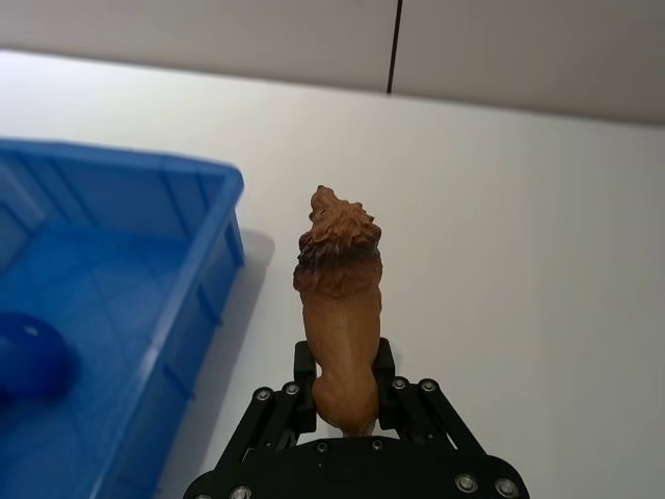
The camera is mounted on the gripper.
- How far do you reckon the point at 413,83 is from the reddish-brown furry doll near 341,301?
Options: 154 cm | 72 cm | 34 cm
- 34 cm
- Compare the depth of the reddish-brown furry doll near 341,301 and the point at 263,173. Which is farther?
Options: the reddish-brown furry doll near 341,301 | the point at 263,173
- the point at 263,173
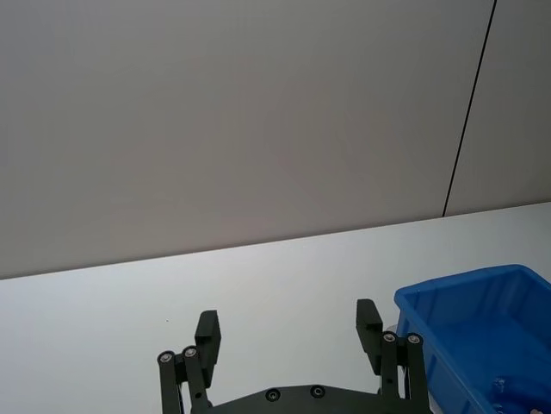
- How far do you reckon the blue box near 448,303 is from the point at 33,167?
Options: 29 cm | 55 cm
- 55 cm
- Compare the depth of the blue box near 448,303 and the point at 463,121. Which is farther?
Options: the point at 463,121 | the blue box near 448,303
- the point at 463,121
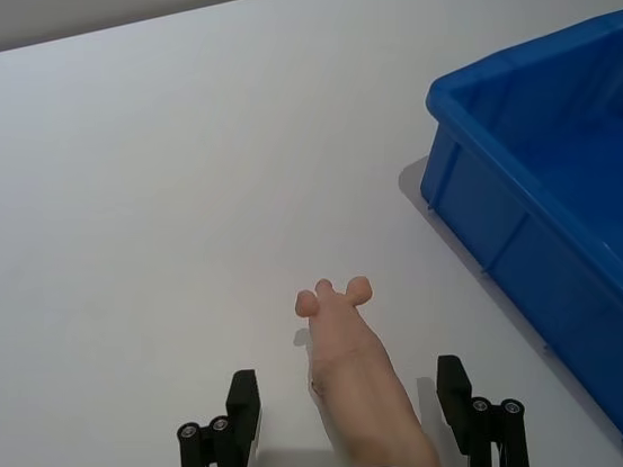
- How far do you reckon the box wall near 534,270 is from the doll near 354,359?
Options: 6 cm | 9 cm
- 9 cm
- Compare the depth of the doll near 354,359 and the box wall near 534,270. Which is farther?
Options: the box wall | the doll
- the box wall
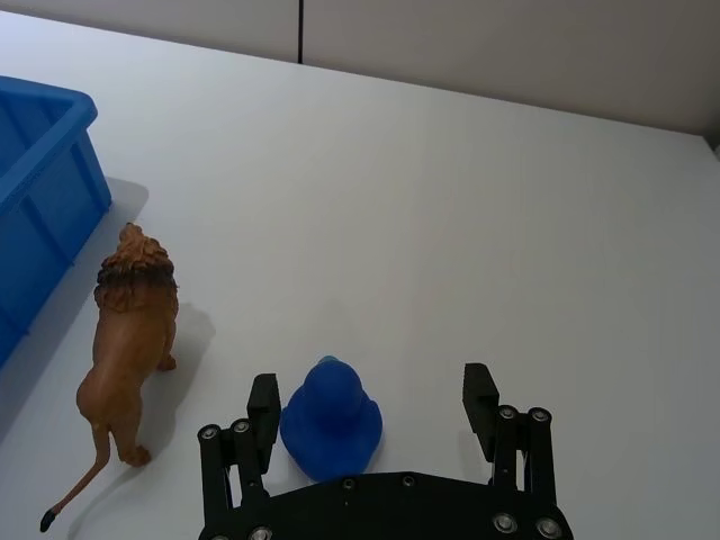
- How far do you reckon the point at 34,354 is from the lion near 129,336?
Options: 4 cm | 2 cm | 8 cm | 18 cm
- 8 cm
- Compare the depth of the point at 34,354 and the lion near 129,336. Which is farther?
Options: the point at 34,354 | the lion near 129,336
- the point at 34,354
